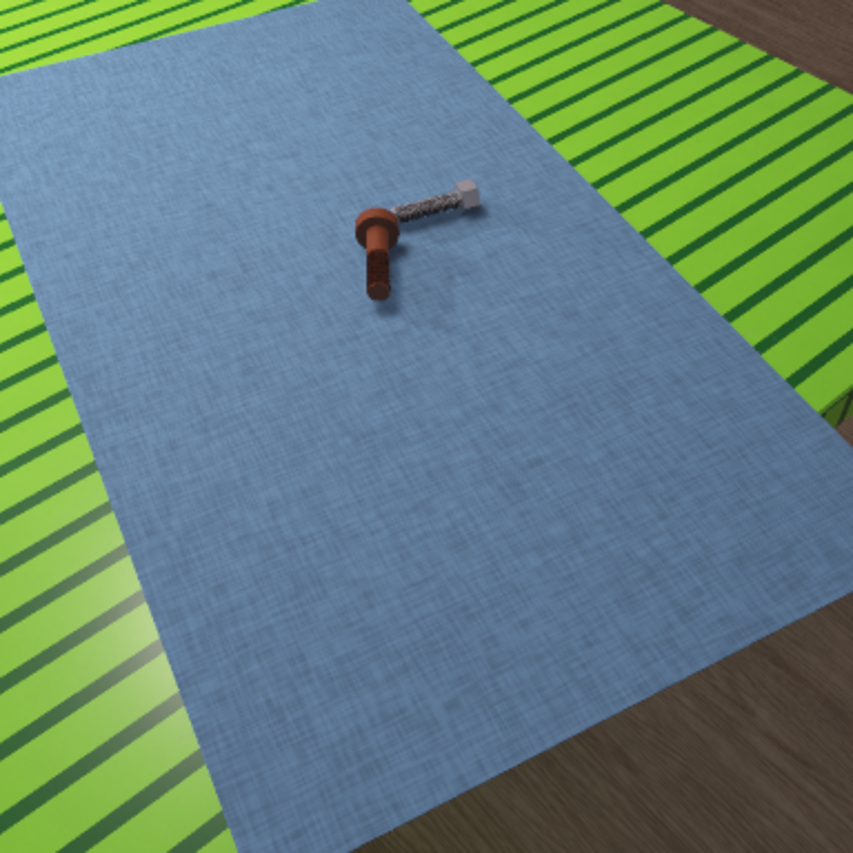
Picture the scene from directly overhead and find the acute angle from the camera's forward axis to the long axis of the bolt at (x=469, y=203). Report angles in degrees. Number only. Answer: 70
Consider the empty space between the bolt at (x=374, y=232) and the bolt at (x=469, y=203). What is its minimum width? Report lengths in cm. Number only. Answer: 0.6
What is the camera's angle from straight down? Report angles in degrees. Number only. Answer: 41
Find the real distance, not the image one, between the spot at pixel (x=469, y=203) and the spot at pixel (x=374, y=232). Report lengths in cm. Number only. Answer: 6.0
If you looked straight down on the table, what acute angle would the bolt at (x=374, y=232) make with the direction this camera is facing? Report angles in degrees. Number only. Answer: 1
